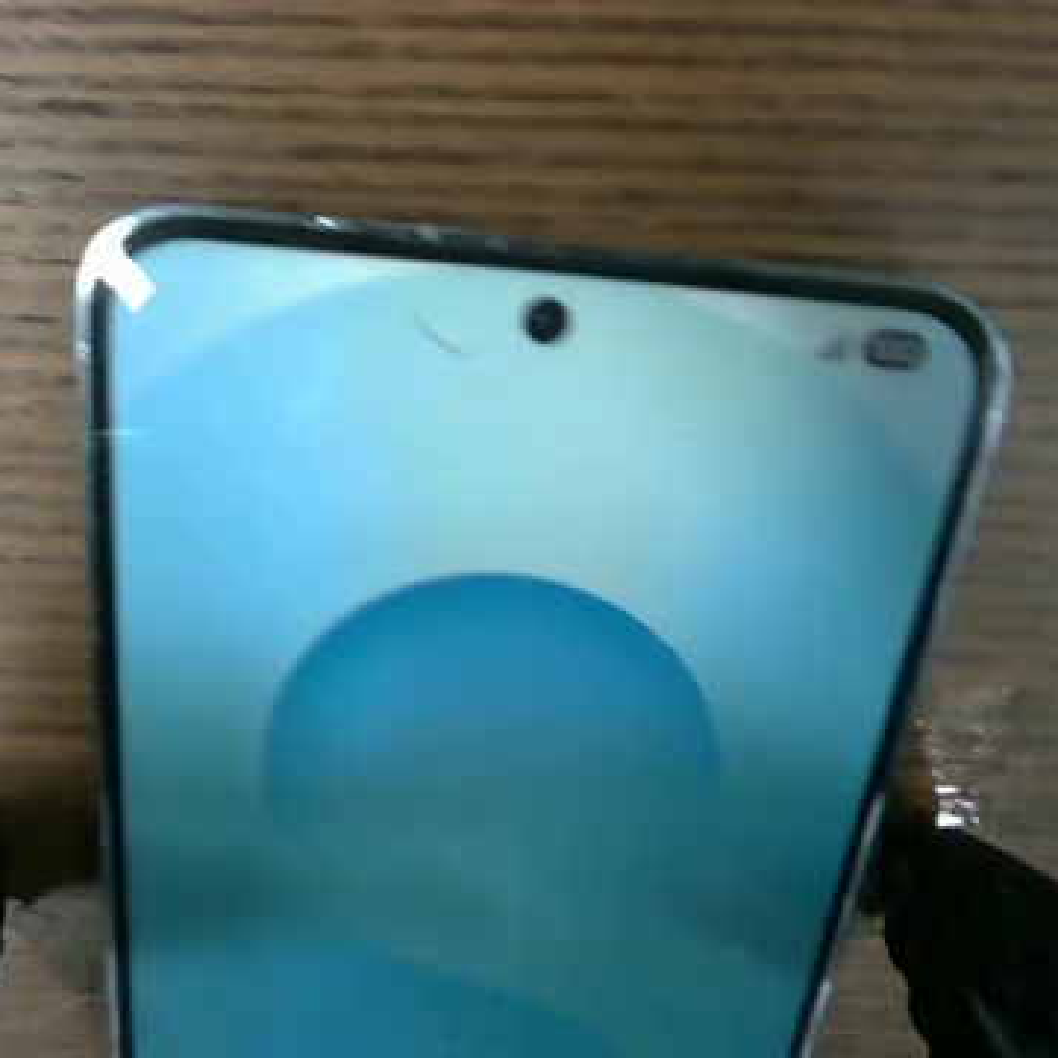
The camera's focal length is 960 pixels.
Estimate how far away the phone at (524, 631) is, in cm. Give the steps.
Physical size ≈ 7.0 cm
Edges: (98, 631), (930, 631)
Size in the image = 930 - 98 = 832 px
Distance = focal length × physical size / size in the image = 960 × 7.0 / 832 = 8.1 cm
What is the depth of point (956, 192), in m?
0.076
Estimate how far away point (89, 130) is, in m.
0.075
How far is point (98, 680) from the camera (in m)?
0.083
